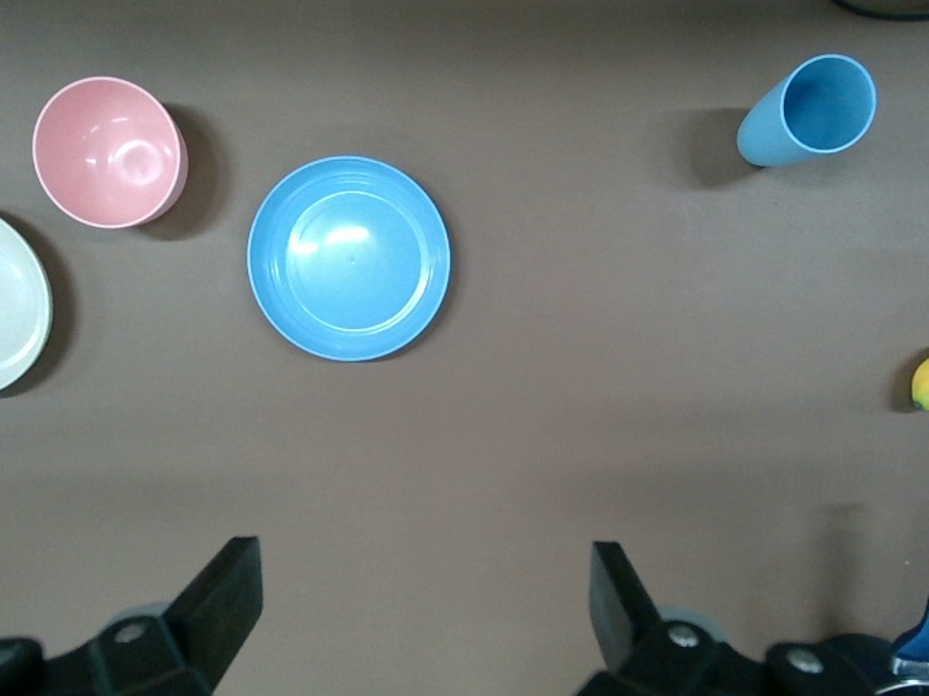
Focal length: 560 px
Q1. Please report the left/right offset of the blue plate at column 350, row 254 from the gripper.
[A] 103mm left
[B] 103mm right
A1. [A] 103mm left

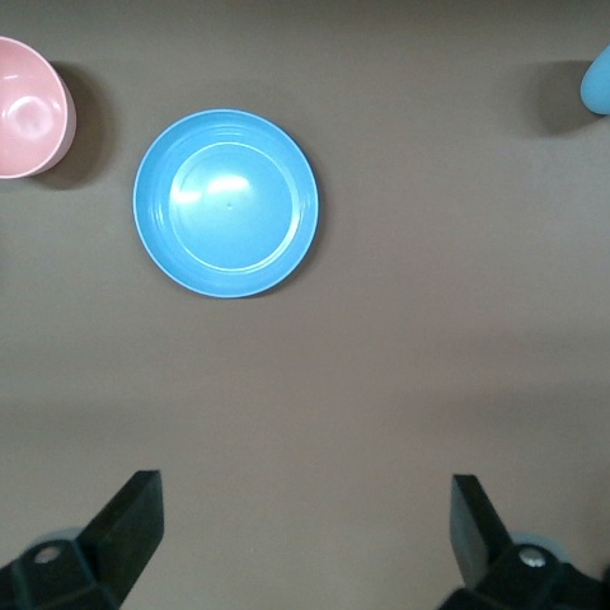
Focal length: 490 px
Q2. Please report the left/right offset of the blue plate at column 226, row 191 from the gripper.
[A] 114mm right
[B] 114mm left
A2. [B] 114mm left

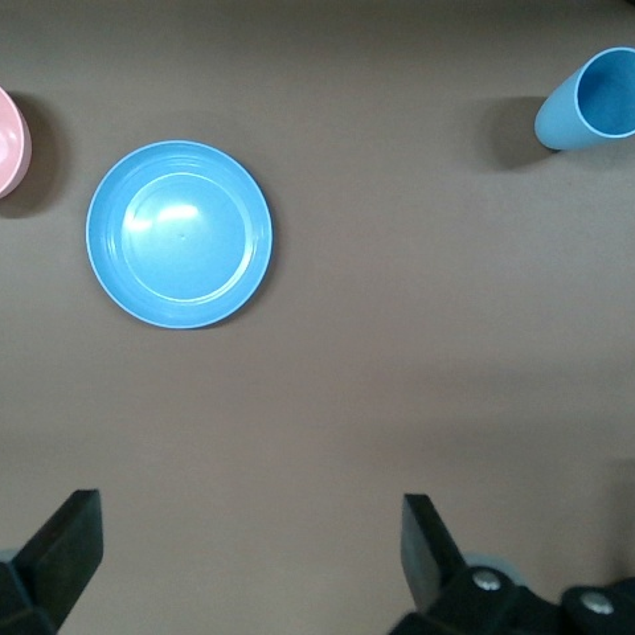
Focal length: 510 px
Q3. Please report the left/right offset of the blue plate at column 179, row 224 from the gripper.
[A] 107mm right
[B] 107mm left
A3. [B] 107mm left

